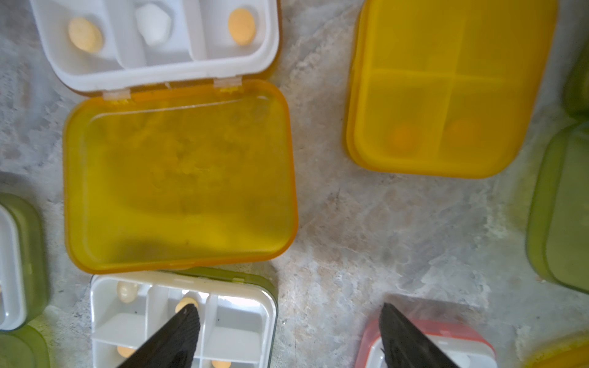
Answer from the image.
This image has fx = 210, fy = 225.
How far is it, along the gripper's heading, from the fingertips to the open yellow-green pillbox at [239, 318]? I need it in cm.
1.7 cm
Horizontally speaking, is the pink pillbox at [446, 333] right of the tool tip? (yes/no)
yes
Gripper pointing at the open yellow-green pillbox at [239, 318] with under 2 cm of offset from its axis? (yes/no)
no
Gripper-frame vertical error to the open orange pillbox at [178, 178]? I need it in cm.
4.7 cm up
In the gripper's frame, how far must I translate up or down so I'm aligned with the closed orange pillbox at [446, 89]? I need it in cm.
8.6 cm up
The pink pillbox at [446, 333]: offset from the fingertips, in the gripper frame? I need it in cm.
9.1 cm right, 3.0 cm down and 1.1 cm forward
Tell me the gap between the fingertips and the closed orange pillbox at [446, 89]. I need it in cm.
11.5 cm
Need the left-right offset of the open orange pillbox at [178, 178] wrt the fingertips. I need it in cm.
5.6 cm left
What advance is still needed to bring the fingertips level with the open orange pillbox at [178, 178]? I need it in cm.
3.5 cm
